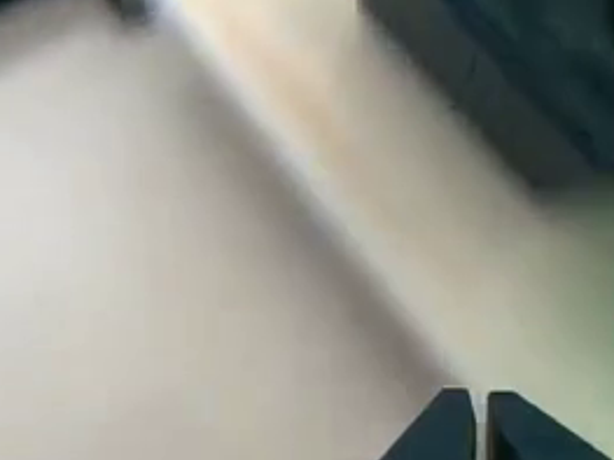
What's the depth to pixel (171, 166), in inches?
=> 10.0 in
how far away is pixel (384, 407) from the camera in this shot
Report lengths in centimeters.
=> 23.6 cm
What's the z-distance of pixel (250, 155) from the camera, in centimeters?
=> 25.9 cm
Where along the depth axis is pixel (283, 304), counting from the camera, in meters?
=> 0.243 m
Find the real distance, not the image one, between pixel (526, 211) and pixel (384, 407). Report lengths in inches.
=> 3.0 in
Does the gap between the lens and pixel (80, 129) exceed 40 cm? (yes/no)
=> no
